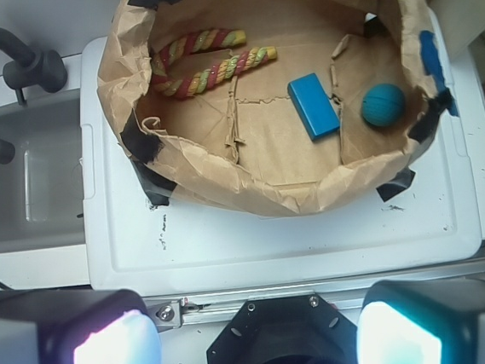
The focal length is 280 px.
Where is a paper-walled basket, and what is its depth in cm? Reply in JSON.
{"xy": [269, 191], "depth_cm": 15.6}
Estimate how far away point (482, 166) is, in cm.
28.4
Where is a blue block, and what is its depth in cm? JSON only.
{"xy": [313, 105], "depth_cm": 27.3}
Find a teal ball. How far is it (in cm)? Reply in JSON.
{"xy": [383, 105], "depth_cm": 25.4}
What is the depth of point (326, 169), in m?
0.281
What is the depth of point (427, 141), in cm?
16.3
